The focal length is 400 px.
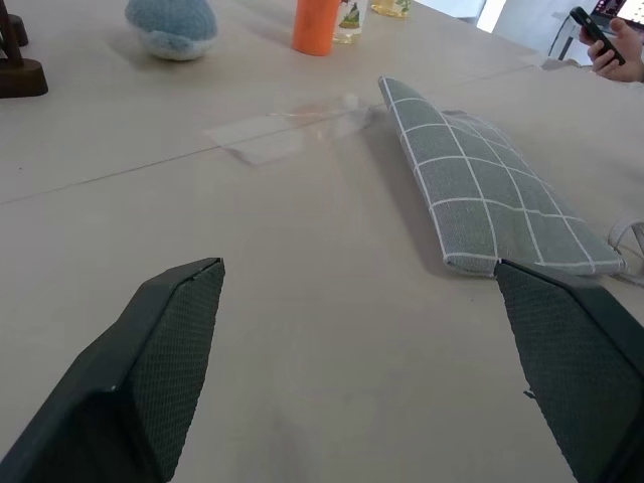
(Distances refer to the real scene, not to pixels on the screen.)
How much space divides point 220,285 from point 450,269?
164 millimetres

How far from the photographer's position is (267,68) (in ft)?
1.347

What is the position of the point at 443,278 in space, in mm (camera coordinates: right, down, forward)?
(69, 20, 224)

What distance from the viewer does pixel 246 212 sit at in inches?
9.23

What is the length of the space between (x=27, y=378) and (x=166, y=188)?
12.7cm

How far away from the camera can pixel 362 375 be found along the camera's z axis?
0.168 metres

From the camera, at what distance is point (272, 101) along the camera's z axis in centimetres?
35.4

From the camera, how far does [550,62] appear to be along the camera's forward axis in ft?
2.234

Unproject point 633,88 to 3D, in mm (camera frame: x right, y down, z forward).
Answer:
(527, -262, 657)

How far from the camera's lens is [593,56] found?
67.5 cm

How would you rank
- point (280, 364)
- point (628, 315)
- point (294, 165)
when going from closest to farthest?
point (628, 315), point (280, 364), point (294, 165)

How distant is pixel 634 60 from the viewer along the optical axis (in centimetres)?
65.4

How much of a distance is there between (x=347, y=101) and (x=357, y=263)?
222mm

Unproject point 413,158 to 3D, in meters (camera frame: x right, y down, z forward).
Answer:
(0.066, -0.061, 0.283)

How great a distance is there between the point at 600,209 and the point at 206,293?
13.50 inches

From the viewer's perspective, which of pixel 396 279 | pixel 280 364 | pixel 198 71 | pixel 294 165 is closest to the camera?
pixel 280 364

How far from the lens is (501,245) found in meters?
0.239

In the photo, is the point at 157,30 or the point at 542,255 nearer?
the point at 542,255

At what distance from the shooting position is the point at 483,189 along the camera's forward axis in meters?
0.263

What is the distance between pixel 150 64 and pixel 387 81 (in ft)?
0.720

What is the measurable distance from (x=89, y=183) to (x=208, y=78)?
0.181 meters
